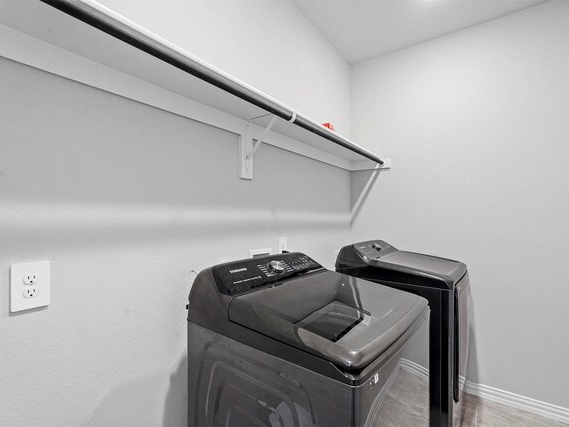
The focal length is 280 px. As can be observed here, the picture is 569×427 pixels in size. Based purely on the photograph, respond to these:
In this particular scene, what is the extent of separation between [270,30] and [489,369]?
8.43 feet

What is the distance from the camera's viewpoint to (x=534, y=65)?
1.73m

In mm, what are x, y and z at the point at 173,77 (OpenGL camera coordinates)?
(-362, 446, -924)

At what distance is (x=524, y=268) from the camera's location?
5.74ft

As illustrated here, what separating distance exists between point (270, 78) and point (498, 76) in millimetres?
1571

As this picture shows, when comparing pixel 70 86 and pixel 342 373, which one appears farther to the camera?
pixel 70 86

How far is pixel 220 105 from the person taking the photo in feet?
3.83

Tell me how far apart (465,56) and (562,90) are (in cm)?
64

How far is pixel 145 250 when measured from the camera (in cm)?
99

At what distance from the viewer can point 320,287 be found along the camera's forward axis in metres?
1.07

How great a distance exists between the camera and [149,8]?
39.4 inches

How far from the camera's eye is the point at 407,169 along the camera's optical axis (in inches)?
85.6

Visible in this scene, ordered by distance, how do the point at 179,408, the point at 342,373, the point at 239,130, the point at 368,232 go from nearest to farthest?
the point at 342,373 < the point at 179,408 < the point at 239,130 < the point at 368,232

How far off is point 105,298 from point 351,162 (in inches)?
78.3

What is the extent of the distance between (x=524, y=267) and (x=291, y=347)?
1.86 metres

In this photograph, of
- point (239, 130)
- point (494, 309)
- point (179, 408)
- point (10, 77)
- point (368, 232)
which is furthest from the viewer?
point (368, 232)

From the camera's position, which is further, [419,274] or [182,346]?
[419,274]

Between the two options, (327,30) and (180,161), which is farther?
(327,30)

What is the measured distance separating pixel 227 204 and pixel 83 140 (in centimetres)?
58

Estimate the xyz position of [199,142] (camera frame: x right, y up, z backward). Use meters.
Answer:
(-0.35, 0.30, -1.18)

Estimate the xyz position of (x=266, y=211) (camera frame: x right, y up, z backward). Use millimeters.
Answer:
(-94, 11, -1496)

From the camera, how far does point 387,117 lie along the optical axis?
7.50 feet

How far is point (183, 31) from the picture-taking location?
1113 mm
